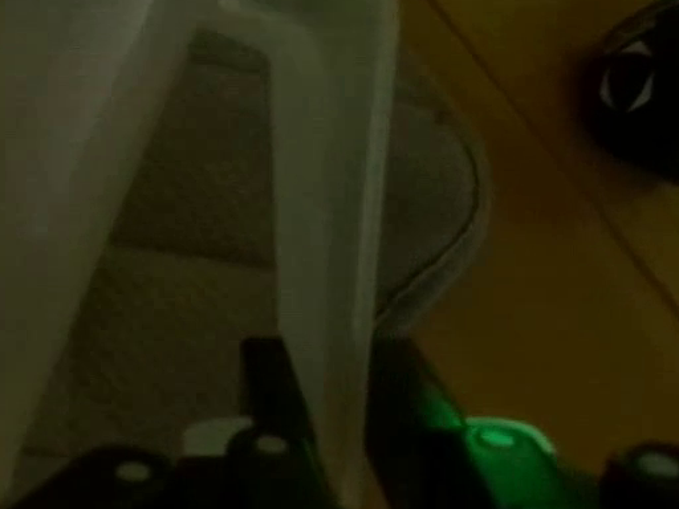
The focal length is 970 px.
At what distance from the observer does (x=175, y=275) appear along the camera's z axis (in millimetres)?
238

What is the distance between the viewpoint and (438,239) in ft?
0.91

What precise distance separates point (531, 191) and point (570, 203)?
14 mm

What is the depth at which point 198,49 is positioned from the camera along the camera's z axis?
10.08 inches

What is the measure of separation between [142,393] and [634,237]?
0.17 meters

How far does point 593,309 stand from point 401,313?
0.233 ft

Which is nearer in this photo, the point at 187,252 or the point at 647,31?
the point at 187,252

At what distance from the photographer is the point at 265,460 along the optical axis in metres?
0.12

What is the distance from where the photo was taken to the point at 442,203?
280 mm

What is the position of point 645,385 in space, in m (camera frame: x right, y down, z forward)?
(0.090, 0.040, 0.314)

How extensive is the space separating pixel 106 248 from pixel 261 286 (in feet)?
0.14

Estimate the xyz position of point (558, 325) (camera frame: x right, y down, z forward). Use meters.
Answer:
(0.063, 0.021, 0.303)

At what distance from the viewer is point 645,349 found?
317 mm

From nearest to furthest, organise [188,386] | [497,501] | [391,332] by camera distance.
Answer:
[497,501], [188,386], [391,332]

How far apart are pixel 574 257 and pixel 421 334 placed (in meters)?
0.06

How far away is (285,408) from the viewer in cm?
14.1

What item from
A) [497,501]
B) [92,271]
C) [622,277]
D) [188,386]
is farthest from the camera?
[622,277]

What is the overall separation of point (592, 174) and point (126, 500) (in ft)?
0.79

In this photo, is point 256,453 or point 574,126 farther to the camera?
point 574,126

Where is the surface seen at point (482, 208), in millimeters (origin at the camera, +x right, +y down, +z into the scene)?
(38, -13, 284)

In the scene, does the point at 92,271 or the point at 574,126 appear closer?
the point at 92,271

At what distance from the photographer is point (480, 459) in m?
0.13

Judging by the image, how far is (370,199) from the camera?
0.19m
